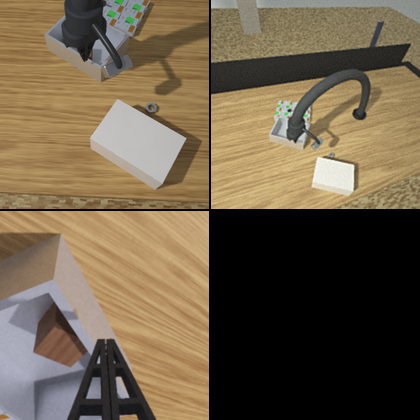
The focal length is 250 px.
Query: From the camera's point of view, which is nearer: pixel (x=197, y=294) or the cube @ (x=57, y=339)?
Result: The cube @ (x=57, y=339).
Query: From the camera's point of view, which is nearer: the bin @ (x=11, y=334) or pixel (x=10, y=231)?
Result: Pixel (x=10, y=231).
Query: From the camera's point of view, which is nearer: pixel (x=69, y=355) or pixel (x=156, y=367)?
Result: Pixel (x=69, y=355).
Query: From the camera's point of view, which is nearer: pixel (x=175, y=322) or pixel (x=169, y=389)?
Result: Pixel (x=175, y=322).
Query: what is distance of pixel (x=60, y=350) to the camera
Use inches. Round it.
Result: 8 inches.
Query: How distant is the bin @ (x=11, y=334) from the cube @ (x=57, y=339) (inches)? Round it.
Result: 3 inches.
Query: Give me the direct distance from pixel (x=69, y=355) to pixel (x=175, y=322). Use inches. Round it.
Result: 5 inches.
